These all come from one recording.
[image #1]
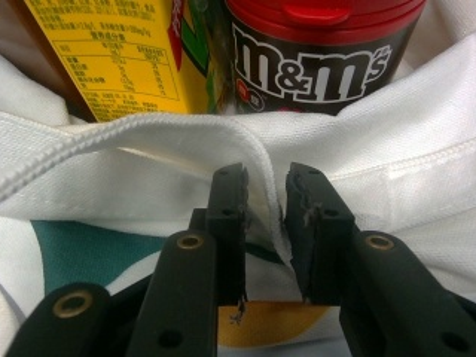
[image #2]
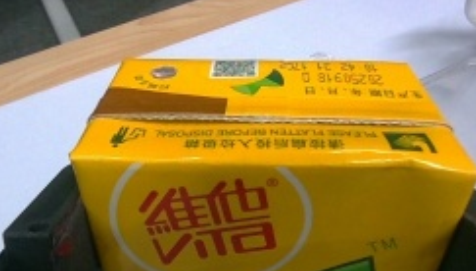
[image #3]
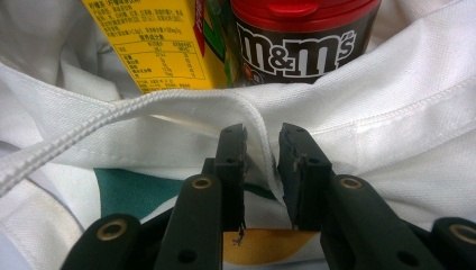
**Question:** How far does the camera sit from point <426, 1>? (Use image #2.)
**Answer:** ~40.0 cm

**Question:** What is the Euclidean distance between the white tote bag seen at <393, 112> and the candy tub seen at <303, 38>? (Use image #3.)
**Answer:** ~4.7 cm

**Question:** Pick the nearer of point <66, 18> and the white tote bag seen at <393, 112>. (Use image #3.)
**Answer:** The white tote bag seen at <393, 112>

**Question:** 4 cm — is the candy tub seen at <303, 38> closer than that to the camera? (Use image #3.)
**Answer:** No

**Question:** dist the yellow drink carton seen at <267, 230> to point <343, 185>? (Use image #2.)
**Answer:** ~1.6 cm

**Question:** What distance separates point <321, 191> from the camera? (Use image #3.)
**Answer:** ~7.1 cm

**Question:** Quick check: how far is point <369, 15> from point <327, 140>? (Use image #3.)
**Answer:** ~5.1 cm

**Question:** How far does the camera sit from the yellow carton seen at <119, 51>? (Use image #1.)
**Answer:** ~9.7 cm

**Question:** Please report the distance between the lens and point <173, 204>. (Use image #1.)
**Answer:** ~9.9 cm

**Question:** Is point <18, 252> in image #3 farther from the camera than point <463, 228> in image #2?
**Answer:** Yes

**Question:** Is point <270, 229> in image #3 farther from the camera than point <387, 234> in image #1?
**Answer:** Yes

